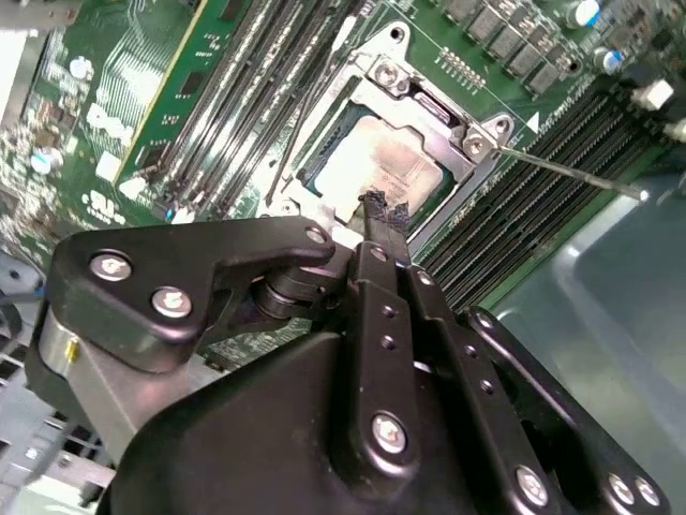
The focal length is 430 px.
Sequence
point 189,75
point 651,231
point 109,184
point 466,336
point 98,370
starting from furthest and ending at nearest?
1. point 109,184
2. point 651,231
3. point 189,75
4. point 466,336
5. point 98,370

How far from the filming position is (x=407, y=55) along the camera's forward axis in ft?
0.530

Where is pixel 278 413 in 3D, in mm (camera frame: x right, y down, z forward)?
(-10, 24, 65)

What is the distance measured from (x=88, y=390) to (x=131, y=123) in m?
0.141

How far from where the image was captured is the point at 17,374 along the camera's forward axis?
234 mm

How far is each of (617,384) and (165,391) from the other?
0.146 metres

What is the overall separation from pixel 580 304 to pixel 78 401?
0.178 metres

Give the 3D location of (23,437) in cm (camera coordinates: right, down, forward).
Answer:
(-16.2, 9.3, 21.4)

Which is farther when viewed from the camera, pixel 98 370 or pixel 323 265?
pixel 323 265

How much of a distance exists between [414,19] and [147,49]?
0.102 meters

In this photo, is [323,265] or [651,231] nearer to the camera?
[323,265]

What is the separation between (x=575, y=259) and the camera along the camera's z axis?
0.194 m

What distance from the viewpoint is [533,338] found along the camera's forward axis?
18.6 cm

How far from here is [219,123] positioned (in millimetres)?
172

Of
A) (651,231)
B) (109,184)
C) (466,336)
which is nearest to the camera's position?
(466,336)

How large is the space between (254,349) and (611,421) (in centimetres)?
16.9

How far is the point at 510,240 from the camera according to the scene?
19.6cm

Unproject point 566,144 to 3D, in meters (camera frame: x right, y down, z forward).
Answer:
(0.093, -0.046, 0.175)

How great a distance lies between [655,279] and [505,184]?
2.59 inches

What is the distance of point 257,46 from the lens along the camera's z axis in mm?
158

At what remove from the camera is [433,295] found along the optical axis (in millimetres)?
119

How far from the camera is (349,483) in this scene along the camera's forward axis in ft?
0.194

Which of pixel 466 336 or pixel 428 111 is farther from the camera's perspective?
pixel 428 111
